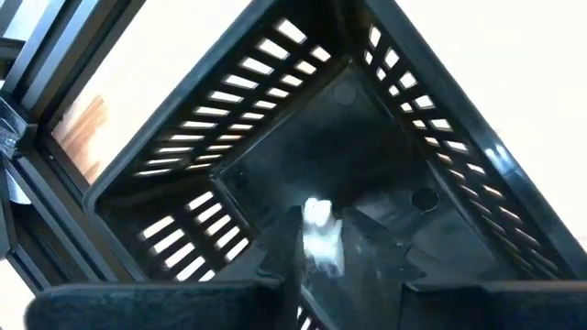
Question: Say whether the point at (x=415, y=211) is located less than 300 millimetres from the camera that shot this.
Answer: yes

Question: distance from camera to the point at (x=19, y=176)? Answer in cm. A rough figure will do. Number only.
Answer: 16

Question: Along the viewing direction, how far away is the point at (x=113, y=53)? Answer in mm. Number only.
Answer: 148

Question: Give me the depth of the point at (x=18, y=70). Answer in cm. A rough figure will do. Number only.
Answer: 14

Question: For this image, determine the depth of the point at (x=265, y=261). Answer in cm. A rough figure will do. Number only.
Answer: 7

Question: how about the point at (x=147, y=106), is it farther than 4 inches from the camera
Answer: yes

